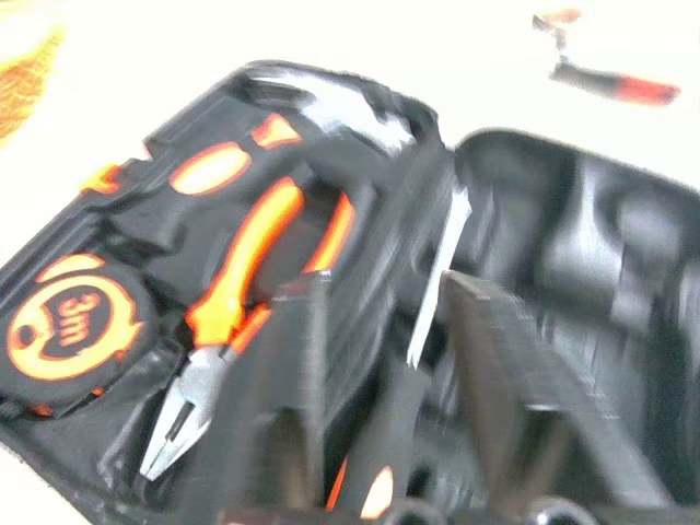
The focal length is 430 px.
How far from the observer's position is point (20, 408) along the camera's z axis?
0.483 ft

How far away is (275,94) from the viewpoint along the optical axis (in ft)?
0.857

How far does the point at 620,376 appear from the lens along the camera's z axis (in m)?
0.175

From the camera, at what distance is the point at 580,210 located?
0.700ft

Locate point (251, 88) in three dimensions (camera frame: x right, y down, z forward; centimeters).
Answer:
(-6.0, -10.9, 26.6)

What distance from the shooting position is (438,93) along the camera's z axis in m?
0.305

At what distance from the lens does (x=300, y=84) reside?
0.258m

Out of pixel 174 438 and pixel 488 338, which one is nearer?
pixel 488 338

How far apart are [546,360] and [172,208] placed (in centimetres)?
17.7

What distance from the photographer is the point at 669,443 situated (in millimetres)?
156

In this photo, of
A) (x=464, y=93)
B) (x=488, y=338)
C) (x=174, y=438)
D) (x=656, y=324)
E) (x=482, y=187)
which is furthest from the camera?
(x=464, y=93)

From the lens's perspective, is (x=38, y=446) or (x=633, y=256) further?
(x=633, y=256)

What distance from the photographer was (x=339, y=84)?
25.4 cm

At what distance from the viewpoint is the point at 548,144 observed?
0.756ft

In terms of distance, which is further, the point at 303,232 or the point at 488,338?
the point at 303,232

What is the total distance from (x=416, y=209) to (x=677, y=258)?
12.4cm

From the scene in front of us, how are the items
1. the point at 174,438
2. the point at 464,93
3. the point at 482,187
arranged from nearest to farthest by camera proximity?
the point at 174,438, the point at 482,187, the point at 464,93

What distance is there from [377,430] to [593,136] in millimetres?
257

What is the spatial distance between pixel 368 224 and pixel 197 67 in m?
0.206

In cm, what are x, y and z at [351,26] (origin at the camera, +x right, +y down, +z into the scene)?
(0.3, -19.7, 35.5)

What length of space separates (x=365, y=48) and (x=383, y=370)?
0.901 ft

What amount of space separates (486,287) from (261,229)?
0.128 meters

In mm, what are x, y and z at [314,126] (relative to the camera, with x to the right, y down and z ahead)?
(-19, -76, 239)
